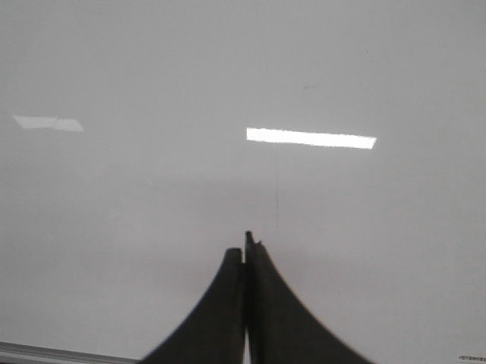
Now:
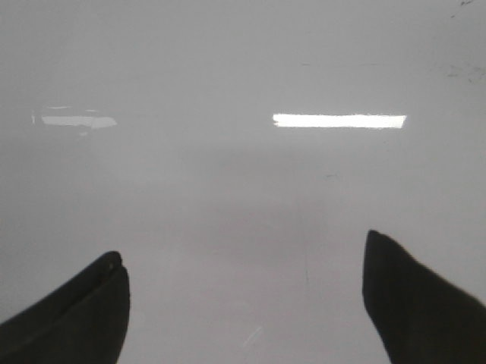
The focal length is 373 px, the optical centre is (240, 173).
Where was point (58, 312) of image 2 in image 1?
on the gripper
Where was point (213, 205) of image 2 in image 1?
[176, 118]
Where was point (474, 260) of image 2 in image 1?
[459, 179]
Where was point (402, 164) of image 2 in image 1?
[385, 74]
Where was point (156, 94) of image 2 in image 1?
out of view
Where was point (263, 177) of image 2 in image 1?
[233, 87]
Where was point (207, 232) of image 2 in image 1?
[167, 148]
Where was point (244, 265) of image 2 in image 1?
[207, 185]
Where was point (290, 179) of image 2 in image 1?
[263, 89]
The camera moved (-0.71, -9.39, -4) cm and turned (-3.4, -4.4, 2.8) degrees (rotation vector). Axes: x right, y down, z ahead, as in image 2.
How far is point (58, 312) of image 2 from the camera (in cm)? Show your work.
Same point in image 1: it moves with the camera, so can't triangulate
Depth by eye ~ 8.0 cm
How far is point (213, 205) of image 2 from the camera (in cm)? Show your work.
Same point in image 1: (176, 118)
Lens distortion: small
Corrected for the turn = (176, 118) rotated by (3.4, 4.4, -2.8) degrees = (202, 98)
Shift in y = 98 - 205 = -107 px
Pixels from centre = 98 - 173 = -75 px
Depth = (focal length * move down - pixels from centre * move ahead) / shift = (373 * (-9.39) - (-75) * (-4)) / (-107) = (-3502.47 - 300) / (-107) = -3802.47 / (-107) = 35.5 cm
